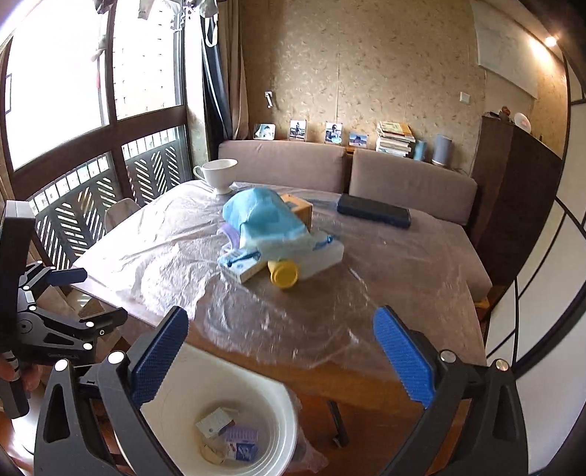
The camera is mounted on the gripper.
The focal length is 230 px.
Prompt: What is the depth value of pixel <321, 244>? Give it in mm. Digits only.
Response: 320

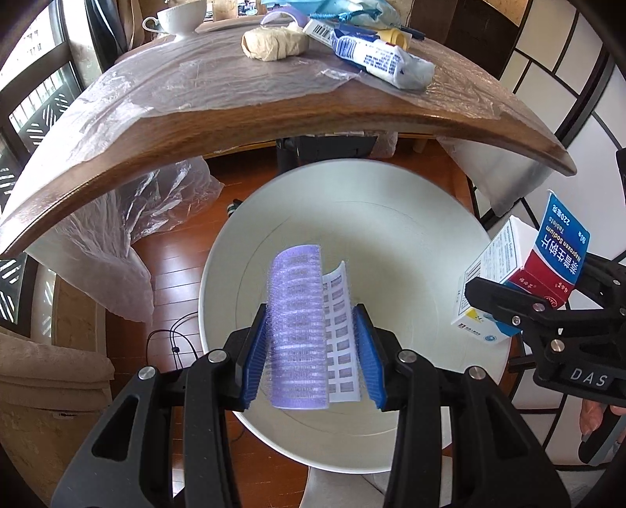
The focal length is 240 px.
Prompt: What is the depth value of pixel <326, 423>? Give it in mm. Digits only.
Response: 163

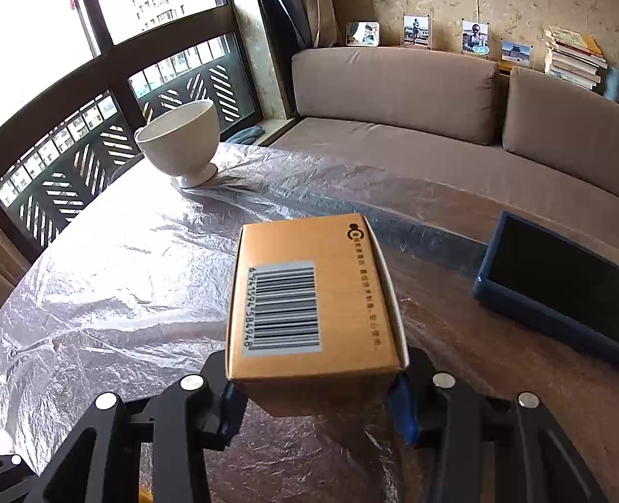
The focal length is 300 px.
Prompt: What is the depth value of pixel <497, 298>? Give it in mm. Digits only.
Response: 133

